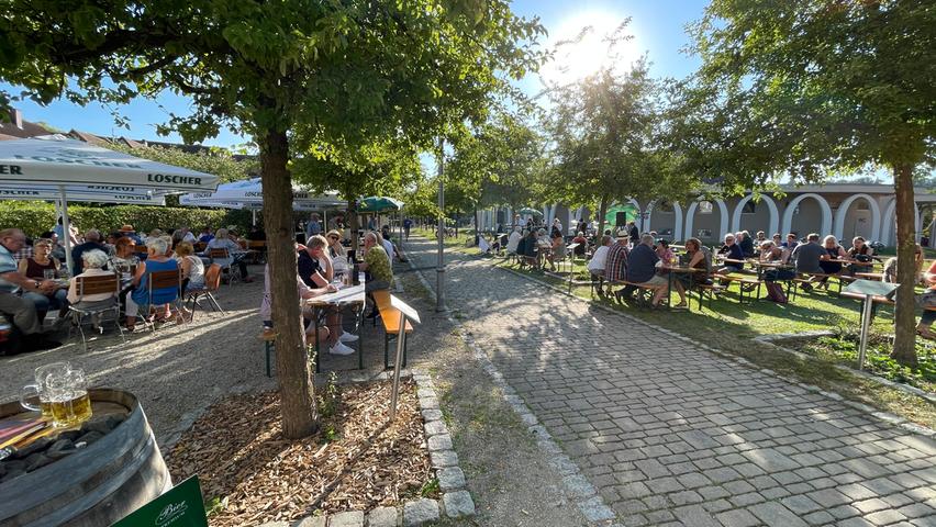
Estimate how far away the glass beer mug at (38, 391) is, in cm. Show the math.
Edges: (66, 361), (44, 419)
Actual span ≈ 26.3 cm
Span in pixels = √((66 - 44)² + (419 - 361)²) = 62 px
Focal length ≈ 420 px
Depth = focal length × actual span / span in pixels = 420 × 26.3 / 62 = 178.2 cm
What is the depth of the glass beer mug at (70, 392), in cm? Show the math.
Edges: (61, 366), (82, 424)
Actual span ≈ 26.0 cm
Span in pixels = √((82 - 61)² + (424 - 366)²) = 62 px
Depth = focal length × actual span / span in pixels = 420 × 26.0 / 62 = 176.1 cm
